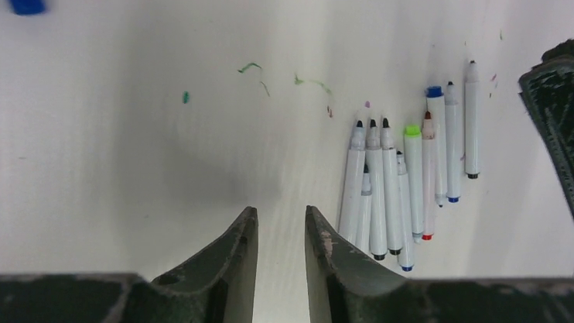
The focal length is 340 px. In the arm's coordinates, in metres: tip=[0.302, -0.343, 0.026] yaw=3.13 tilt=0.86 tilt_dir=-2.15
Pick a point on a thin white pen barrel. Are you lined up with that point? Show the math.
Thin white pen barrel: pixel (365, 198)
Where the gripper would land if it went straight down: (265, 206)
Gap right in the picture ~ 0.063 m
Gap up in the picture ~ -0.005 m (measured in the arm's xy plane; from this camera angle, the point appears above the landing spot)
Picture right, in the arm's axes = (cos(yaw), sin(yaw)) = (cos(3.13), sin(3.13)) = (-1.000, 0.012)
Picture up, in the arm's axes = (-sin(yaw), cos(yaw)) = (-0.012, -1.000)
Move = gap right * picture right + gap up * picture up = 0.063 * (-1.000, 0.012) + (-0.005) * (-0.012, -1.000) = (-0.063, 0.006) m
Goal = tip + move = (0.302, -0.343) + (-0.063, 0.006) = (0.239, -0.337) m
Distance to move = sqrt((-0.063)**2 + 0.006**2) = 0.063 m
Lined up (within 0.02 m)? 0.063 >= 0.02, so no
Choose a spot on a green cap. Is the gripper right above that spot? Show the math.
Green cap: pixel (413, 132)
Where the gripper would land if it went straight down: (265, 206)
Gap right in the picture ~ 0.100 m
Gap up in the picture ~ 0.031 m
Picture right, in the arm's axes = (cos(yaw), sin(yaw)) = (cos(3.13), sin(3.13)) = (-1.000, 0.012)
Picture up, in the arm's axes = (-sin(yaw), cos(yaw)) = (-0.012, -1.000)
Move = gap right * picture right + gap up * picture up = 0.100 * (-1.000, 0.012) + 0.031 * (-0.012, -1.000) = (-0.100, -0.030) m
Goal = tip + move = (0.302, -0.343) + (-0.100, -0.030) = (0.202, -0.373) m
Distance to move = sqrt((-0.100)**2 + (-0.030)**2) = 0.104 m
Lined up (within 0.02 m)? 0.104 >= 0.02, so no
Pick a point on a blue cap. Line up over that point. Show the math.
Blue cap: pixel (433, 91)
Where the gripper would land if it went straight down: (265, 206)
Gap right in the picture ~ 0.112 m
Gap up in the picture ~ 0.055 m
Picture right, in the arm's axes = (cos(yaw), sin(yaw)) = (cos(3.13), sin(3.13)) = (-1.000, 0.012)
Picture up, in the arm's axes = (-sin(yaw), cos(yaw)) = (-0.012, -1.000)
Move = gap right * picture right + gap up * picture up = 0.112 * (-1.000, 0.012) + 0.055 * (-0.012, -1.000) = (-0.113, -0.054) m
Goal = tip + move = (0.302, -0.343) + (-0.113, -0.054) = (0.189, -0.397) m
Distance to move = sqrt((-0.113)**2 + (-0.054)**2) = 0.125 m
Already lined up (within 0.02 m)? 0.125 >= 0.02, so no
